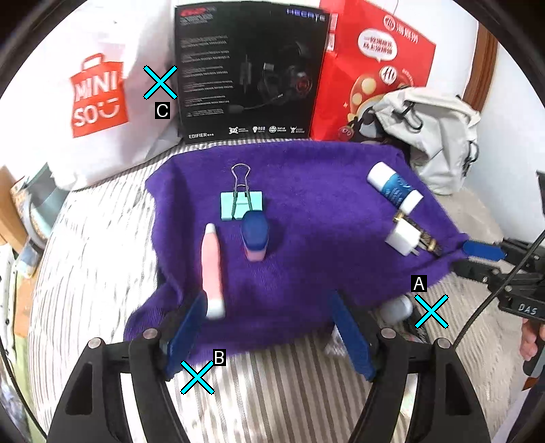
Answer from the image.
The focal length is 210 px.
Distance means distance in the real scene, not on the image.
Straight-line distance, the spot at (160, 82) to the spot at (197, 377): 33 cm.
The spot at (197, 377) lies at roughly 12 cm from the camera.
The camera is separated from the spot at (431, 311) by 16 cm.
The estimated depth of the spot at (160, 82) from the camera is 19 cm.
